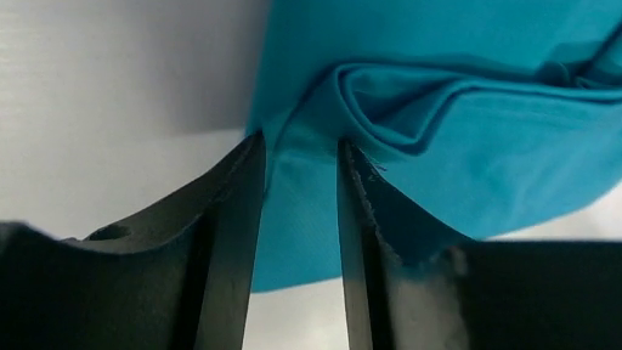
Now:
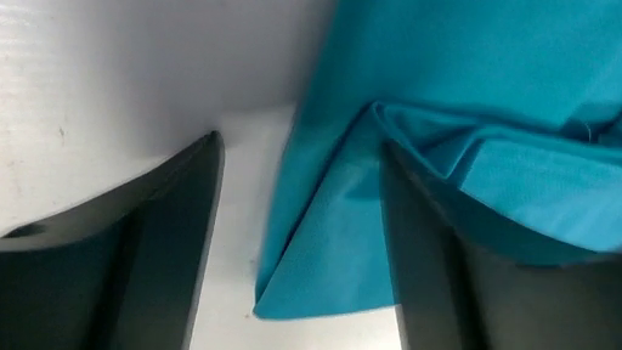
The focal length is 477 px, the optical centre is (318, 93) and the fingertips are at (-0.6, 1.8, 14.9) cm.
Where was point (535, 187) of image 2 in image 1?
[513, 136]
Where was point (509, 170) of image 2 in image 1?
[485, 121]
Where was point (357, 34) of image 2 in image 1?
out of view
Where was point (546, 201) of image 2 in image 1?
[525, 148]
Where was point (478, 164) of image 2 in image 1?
[451, 119]
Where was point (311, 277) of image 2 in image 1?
[291, 249]
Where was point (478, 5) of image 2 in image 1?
out of view
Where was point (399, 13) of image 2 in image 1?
out of view
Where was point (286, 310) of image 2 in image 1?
[273, 281]
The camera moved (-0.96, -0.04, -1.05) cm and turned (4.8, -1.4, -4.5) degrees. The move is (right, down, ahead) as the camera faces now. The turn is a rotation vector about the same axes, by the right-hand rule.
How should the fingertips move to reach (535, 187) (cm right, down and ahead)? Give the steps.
Same point in image 1: (513, 136)
Lens distortion: small, but the point shifts too little to triangulate reliably
Depth ≈ 20.3 cm
Right of the camera = (x - centre x) * depth / focal length = (535 - 318) * 20.3 / 477 = 9.2 cm
Down from the camera = (y - centre y) * depth / focal length = (187 - 93) * 20.3 / 477 = 4.0 cm
From the fingertips = (right, down, depth) - fingertips = (9.2, 4.0, 20.3) - (-0.6, 1.8, 14.9) = (9.8, 2.2, 5.4) cm
Would closing now pinch that exact spot? no
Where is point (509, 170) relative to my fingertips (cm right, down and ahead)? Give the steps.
Same point in image 1: (485, 121)
Lens distortion: small, but the point shifts too little to triangulate reliably
Depth ≈ 19.0 cm
Right of the camera = (x - centre x) * depth / focal length = (509 - 318) * 19.0 / 477 = 7.6 cm
Down from the camera = (y - centre y) * depth / focal length = (170 - 93) * 19.0 / 477 = 3.1 cm
From the fingertips = (right, down, depth) - fingertips = (7.6, 3.1, 19.0) - (-0.6, 1.8, 14.9) = (8.2, 1.3, 4.1) cm
Would closing now pinch that exact spot? no
